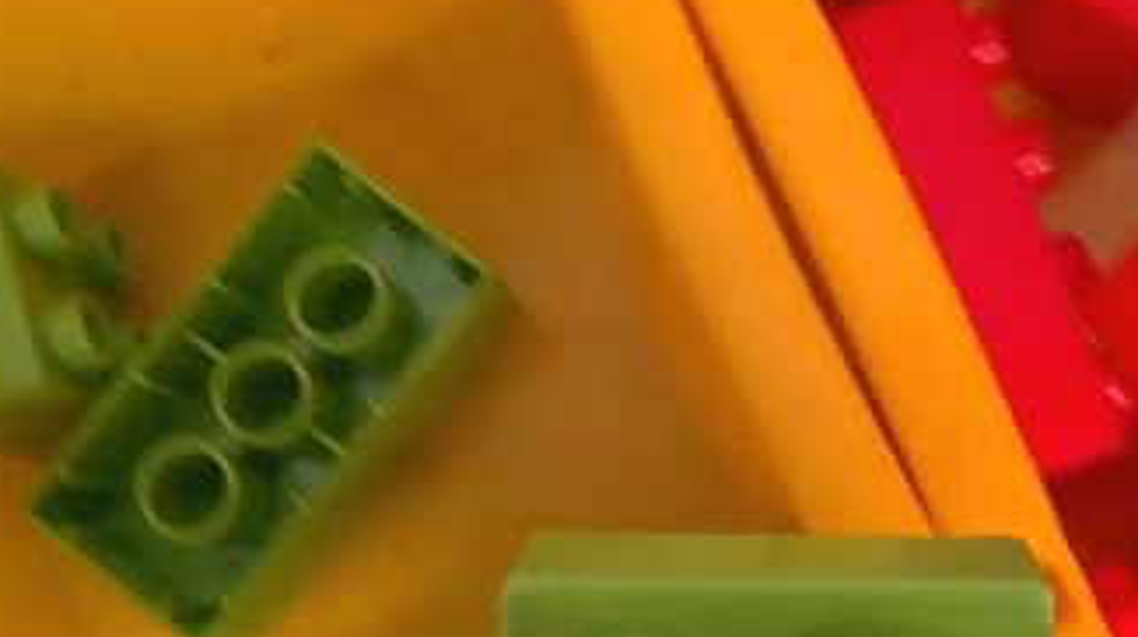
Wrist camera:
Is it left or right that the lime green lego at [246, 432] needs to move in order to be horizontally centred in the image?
right
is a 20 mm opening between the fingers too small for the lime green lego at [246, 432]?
Yes
